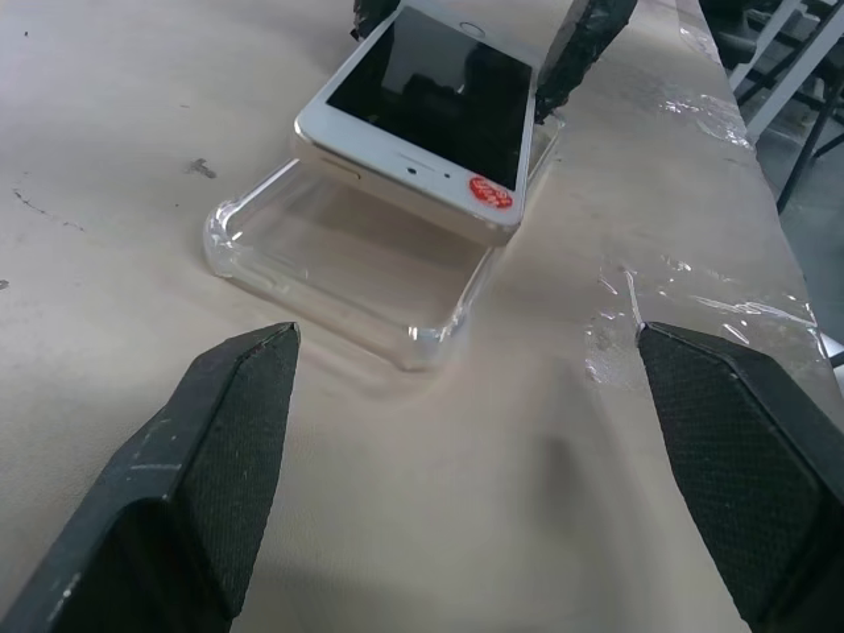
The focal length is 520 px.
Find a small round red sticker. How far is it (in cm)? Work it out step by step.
Location: (492, 195)
Edges: (469, 181), (509, 207)
Apparent size = √((509 - 469)² + (207 - 181)²) = 48 px
True size ≈ 1.1 cm
Depth = focal length × true size / apparent size = 520 × 1.1 / 48 = 11.9 cm
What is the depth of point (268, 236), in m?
0.120
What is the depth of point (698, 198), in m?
0.188
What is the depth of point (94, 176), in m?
0.119
